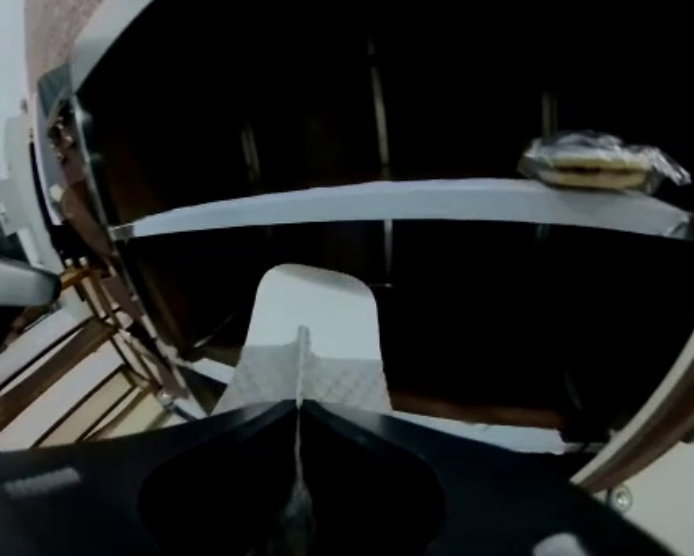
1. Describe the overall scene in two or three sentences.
A wide-angle view looks into a dark shelving unit with a pale shelf edge curving across the picture. An item in clear plastic wrapping sits on the shelf at the right, and a pale, rounded gripper part reaches in from the bottom. Wooden slats and other blurry items can be seen at the left.
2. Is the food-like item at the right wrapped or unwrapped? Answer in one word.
Wrapped
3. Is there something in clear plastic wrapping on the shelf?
Yes, there is.
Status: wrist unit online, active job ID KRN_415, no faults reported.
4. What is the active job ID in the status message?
KRN_415
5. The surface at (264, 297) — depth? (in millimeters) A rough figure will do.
205
